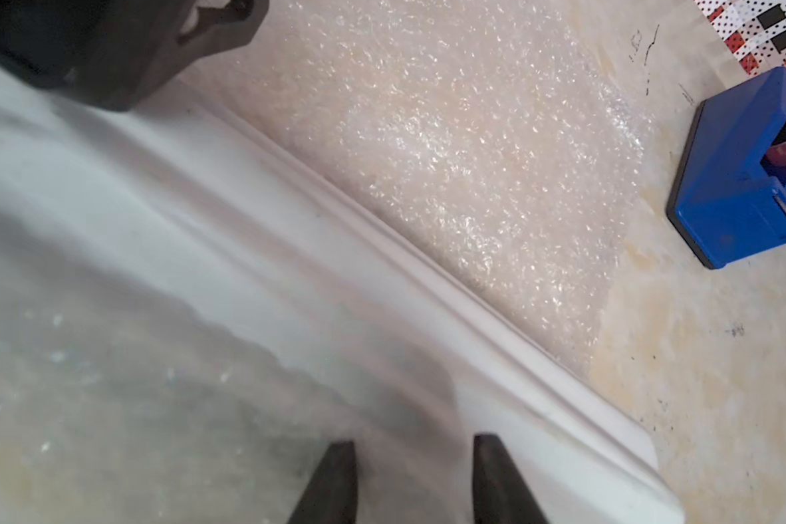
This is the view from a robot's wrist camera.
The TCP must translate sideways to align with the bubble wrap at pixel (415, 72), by 2 mm right.
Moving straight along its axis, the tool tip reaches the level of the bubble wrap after 192 mm.
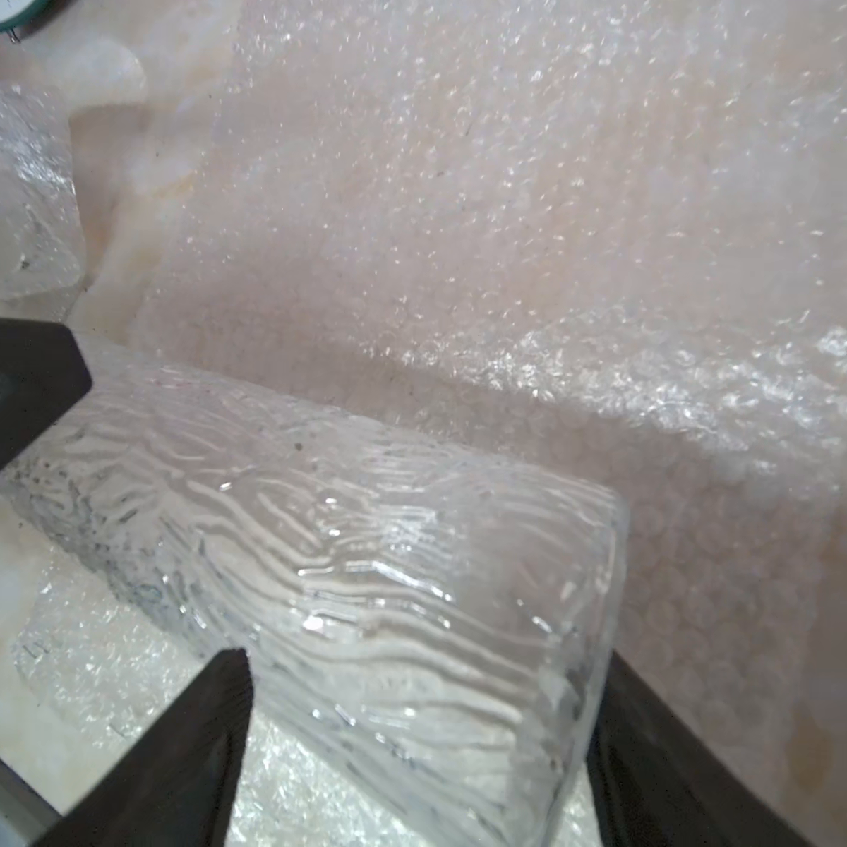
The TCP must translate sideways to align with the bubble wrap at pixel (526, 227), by 48 mm right.
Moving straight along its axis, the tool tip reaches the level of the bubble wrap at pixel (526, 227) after 146 mm.
